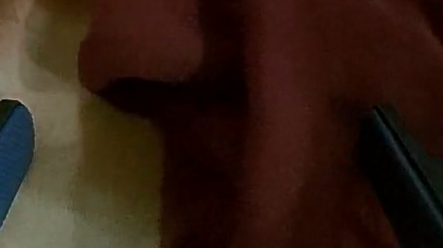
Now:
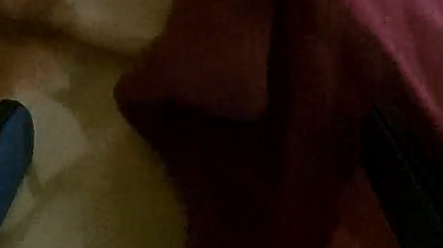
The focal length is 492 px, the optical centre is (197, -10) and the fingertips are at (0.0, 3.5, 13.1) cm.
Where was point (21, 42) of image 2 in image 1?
out of view
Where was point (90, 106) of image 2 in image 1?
[61, 49]
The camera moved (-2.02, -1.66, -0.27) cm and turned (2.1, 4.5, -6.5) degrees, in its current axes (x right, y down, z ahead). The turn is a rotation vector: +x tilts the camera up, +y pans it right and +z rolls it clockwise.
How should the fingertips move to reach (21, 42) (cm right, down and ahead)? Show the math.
Match in image 1: out of view, so can't triangulate
Depth ≈ 13.2 cm
Right of the camera ≈ -5.0 cm
Down from the camera ≈ 1.5 cm
From the fingertips = (right, down, depth) - fingertips = (-5.0, 1.5, 13.2) - (0.0, 3.5, 13.1) = (-5.0, -2.0, 0.1) cm
Between the fingers? no
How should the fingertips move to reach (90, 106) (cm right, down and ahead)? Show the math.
Match in image 1: (61, 49)
Lens distortion: small
Corrected for the turn = (61, 49) rotated by (-2.1, -4.5, 6.5) degrees = (11, 51)
Shift in x = 11 - 90 = -79 px
Pixels from centre = 11 - 197 = -186 px
Depth = (focal length × move right - pixels from centre × move ahead) / shift = (492 × (-2.02) - (-186) × (-0.27)) / (-79) = (-993.84 - 50.22) / (-79) = -1044.06 / (-79) = 13.2 cm
Right of the camera ≈ -3.0 cm
Down from the camera ≈ 3.2 cm
From the fingertips = (right, down, depth) - fingertips = (-3.0, 3.2, 13.2) - (0.0, 3.5, 13.1) = (-3.0, -0.3, 0.1) cm
Between the fingers? maybe
